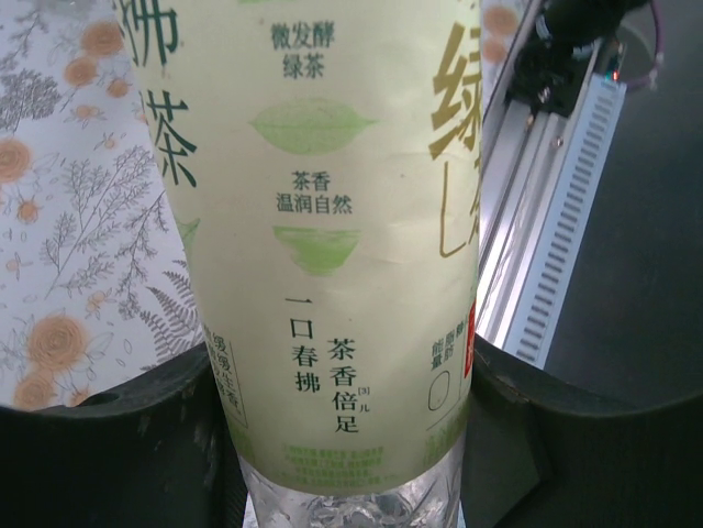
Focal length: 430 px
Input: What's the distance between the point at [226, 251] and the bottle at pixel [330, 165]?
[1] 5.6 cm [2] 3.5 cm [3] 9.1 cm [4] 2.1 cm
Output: 4
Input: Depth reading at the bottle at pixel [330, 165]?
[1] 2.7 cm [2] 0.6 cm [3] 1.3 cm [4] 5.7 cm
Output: 4
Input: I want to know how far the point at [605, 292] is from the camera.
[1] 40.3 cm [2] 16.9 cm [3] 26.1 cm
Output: 1
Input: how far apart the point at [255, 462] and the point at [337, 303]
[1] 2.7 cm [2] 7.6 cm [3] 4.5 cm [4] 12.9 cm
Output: 3
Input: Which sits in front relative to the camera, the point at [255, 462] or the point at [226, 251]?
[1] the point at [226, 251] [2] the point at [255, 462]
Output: 1
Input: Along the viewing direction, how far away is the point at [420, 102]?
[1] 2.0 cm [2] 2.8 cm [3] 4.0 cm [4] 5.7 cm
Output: 4
